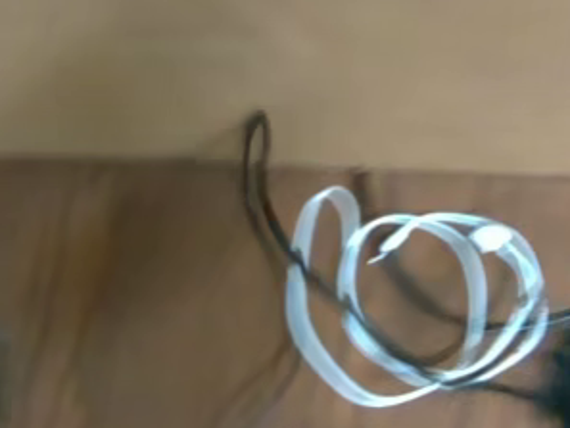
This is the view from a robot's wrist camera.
camera range to pixel (263, 371) = 39.9cm
viewer distance to pixel (499, 8) = 25.5cm
pixel (308, 162) range from camera = 43.5cm
pixel (382, 223) observed depth = 41.5cm
less depth (pixel (567, 89) vs pixel (171, 394)) = pixel (567, 89)
pixel (106, 285) distance from viewpoint = 44.2cm
line length pixel (263, 371) to pixel (106, 285) = 13.0cm
